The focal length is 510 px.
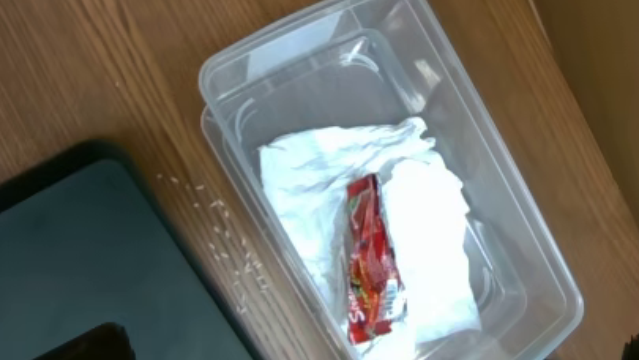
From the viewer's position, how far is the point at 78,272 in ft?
1.374

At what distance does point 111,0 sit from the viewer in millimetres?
443

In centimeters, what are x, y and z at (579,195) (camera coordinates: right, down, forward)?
(28.1, 1.6, 52.4)

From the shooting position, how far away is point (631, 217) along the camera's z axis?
0.537m

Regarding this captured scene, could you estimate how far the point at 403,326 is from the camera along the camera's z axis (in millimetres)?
439

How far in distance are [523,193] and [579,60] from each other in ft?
0.725

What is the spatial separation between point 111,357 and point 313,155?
361 mm

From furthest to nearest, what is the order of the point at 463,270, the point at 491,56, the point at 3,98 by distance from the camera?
the point at 491,56, the point at 463,270, the point at 3,98

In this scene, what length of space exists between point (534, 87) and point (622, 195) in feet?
0.527

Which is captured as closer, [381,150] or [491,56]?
[381,150]

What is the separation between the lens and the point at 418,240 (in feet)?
1.468

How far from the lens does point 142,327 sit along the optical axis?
16.70 inches

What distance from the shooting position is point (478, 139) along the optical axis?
0.406 m

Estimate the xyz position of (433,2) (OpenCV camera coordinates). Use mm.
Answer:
(115, -180, 505)

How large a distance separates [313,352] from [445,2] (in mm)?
362

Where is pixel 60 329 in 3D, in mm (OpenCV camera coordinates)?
(-194, 113, 414)

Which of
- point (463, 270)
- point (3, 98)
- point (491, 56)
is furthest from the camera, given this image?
point (491, 56)

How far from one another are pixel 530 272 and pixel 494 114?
164mm

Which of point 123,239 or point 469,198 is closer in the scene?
point 123,239

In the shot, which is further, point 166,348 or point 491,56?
point 491,56

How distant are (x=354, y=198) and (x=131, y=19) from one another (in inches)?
9.35

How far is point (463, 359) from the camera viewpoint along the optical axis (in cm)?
46.7

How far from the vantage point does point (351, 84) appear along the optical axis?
475 millimetres
